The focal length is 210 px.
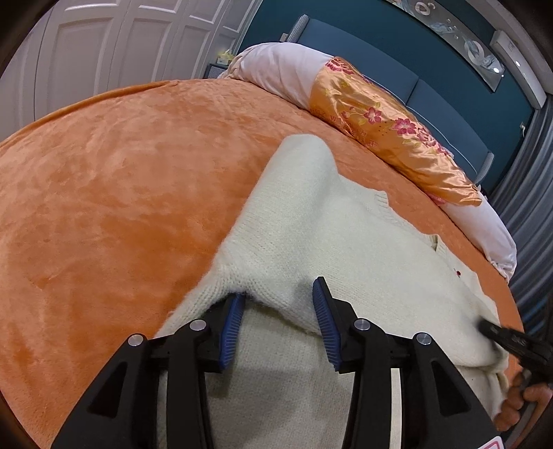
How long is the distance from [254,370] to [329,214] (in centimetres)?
13.6

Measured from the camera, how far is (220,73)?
3.935 ft

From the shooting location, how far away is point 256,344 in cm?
9.6

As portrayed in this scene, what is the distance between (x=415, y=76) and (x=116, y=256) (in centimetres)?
182.4

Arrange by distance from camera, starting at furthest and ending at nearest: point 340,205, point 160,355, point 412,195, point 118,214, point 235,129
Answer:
point 412,195
point 235,129
point 340,205
point 118,214
point 160,355

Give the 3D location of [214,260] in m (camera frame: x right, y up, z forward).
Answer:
(-0.033, -0.015, 0.110)

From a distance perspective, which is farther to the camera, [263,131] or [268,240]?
[263,131]

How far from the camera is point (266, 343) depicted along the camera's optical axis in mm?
98

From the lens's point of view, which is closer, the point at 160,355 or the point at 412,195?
the point at 160,355

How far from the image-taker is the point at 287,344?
101 millimetres

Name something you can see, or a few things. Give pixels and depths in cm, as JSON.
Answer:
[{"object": "cream knitted sweater", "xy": [346, 242], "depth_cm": 16.6}, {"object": "orange bed cover", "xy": [121, 190], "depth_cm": 12.2}, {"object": "blue headboard", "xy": [431, 93], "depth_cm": 100.5}]

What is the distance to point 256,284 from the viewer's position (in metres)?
0.103

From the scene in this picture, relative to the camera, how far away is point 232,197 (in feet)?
0.552

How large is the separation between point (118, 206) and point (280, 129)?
12.27 inches

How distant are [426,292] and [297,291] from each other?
0.152 m

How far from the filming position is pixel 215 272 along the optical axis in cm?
10.2

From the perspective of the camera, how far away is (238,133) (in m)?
0.266

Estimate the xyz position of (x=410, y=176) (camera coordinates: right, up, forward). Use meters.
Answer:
(0.447, 0.189, 0.603)
